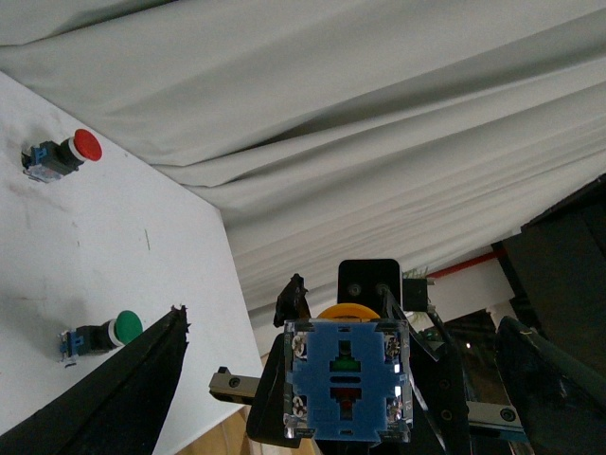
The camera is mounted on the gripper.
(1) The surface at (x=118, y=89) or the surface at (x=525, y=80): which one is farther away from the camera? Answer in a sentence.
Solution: The surface at (x=525, y=80), it's more distant.
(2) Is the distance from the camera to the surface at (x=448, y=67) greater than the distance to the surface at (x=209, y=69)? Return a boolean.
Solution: True
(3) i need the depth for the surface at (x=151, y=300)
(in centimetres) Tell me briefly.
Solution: 57.5 centimetres, roughly.
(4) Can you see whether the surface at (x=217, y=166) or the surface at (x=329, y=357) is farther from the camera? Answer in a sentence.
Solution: The surface at (x=217, y=166) is the farther one.
